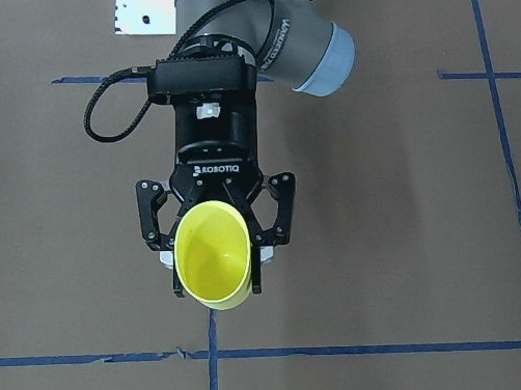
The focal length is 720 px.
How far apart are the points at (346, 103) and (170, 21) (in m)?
0.278
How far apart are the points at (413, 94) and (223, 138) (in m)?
0.480
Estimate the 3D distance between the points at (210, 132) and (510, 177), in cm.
50.9
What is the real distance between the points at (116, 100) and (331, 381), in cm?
47.7
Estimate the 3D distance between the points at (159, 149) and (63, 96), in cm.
15.5
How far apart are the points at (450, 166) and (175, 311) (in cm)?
41.6
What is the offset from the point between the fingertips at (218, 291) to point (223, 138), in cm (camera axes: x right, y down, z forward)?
0.4, -13.2, 0.1
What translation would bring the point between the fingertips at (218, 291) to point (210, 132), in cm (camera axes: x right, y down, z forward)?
-0.7, -13.7, 0.2
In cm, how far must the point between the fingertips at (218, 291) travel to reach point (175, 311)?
25.0
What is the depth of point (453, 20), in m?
1.065
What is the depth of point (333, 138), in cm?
96.6
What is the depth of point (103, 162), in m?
0.933
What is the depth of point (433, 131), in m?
0.974
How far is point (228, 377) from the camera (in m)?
0.822
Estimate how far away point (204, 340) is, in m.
0.843
